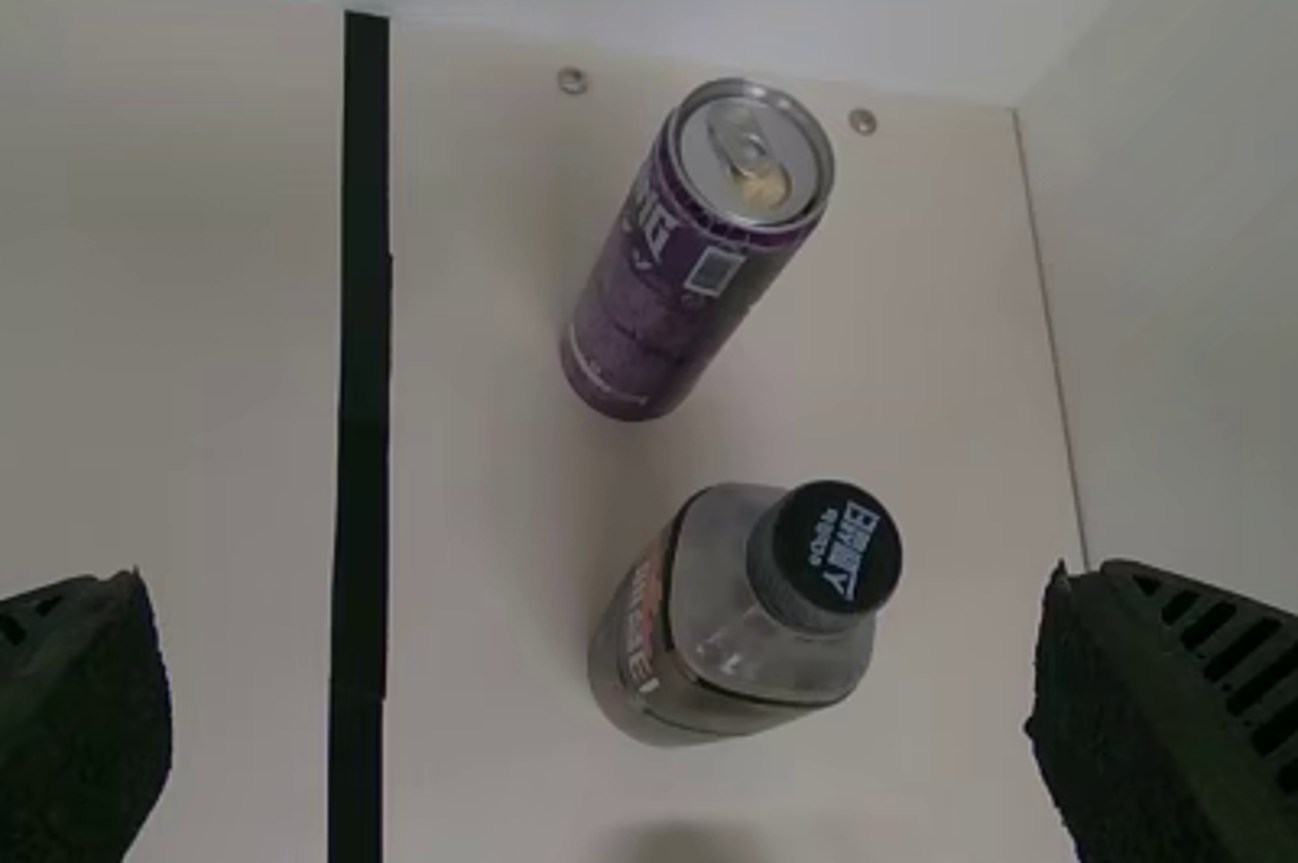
Quick check: width of the purple can at (x=738, y=173) in centimetres? 5.1
From this vantage point, how far off is the purple can at (x=738, y=173) in centimetres? 38.9
Please tell me the depth of the bottle at (x=738, y=621) as seen from the camera. In centimetres, please. 36.0
